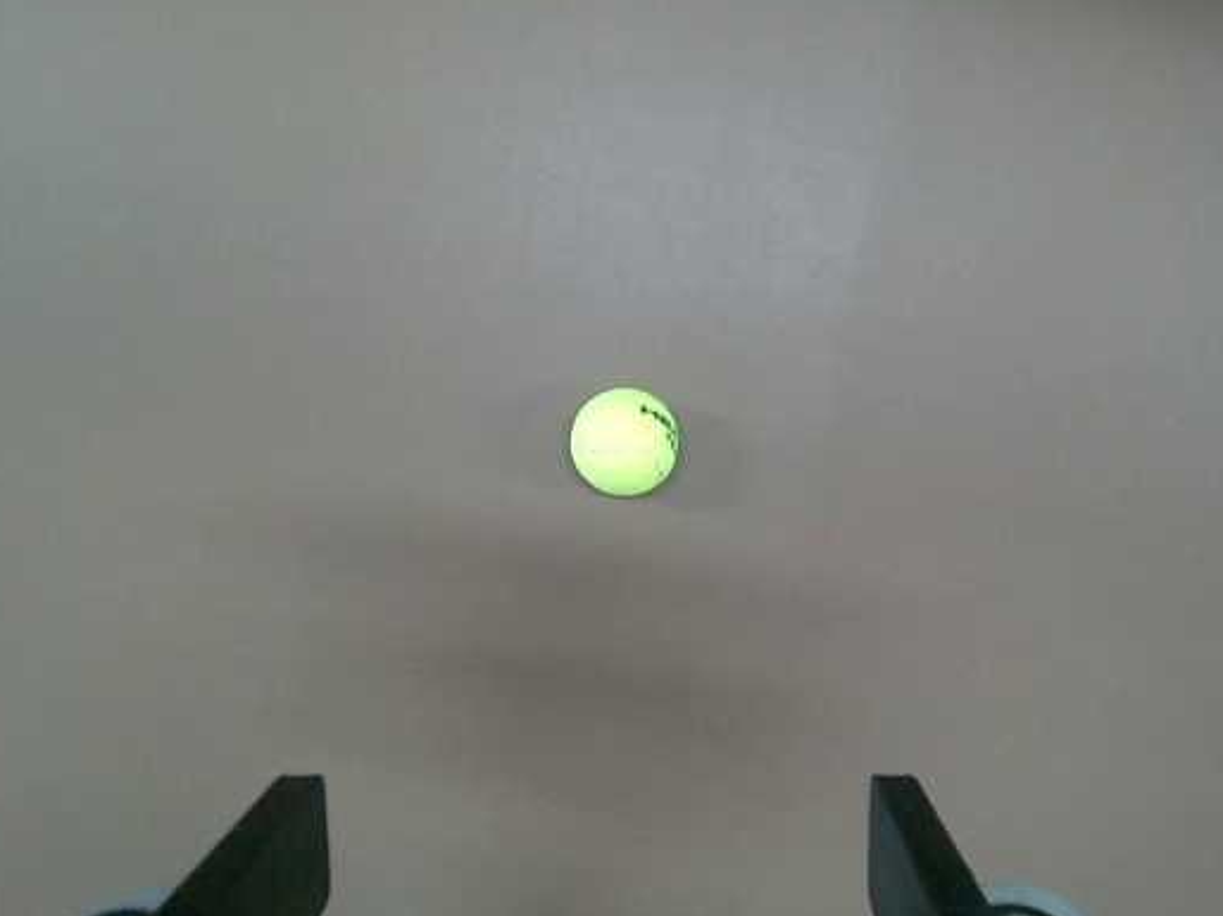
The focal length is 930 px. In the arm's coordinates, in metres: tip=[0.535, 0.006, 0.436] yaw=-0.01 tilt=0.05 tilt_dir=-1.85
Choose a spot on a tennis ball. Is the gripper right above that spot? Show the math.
Tennis ball: at (622, 441)
Where the gripper would land: (650, 459)
Error right in the image ≈ -0.016 m
Error up in the image ≈ 0.011 m
Image right, in the arm's axes = (cos(yaw), sin(yaw)) = (cos(-0.01), sin(-0.01)) = (1.000, -0.010)
Image up, in the arm's axes = (-sin(yaw), cos(yaw)) = (0.010, 1.000)
Move = error right × image right + error up × image up = -0.016 × (1.000, -0.010) + 0.011 × (0.010, 1.000) = (-0.016, 0.011) m
Target = tip + move = (0.535, 0.006) + (-0.016, 0.011) = (0.519, 0.017) m
Distance to move = √((-0.016)² + 0.011²) = 0.019 m
Lined up (within 0.02 m)? 0.019 < 0.02, so yes
